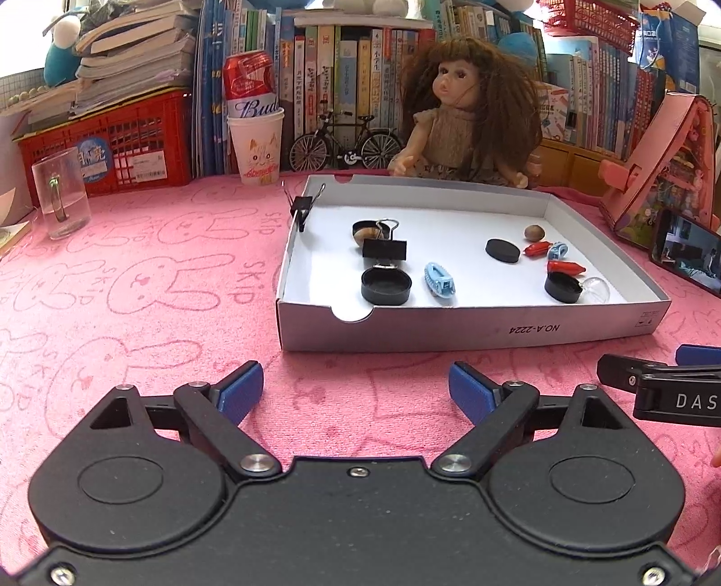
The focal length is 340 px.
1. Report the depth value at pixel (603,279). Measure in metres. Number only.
0.265
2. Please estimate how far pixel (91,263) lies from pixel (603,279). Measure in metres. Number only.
0.499
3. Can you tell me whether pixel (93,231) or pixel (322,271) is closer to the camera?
pixel (322,271)
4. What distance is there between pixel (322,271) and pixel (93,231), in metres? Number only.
0.306
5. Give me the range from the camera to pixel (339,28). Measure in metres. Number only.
0.395
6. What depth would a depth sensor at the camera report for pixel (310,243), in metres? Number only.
0.278
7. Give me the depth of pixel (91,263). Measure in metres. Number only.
0.250
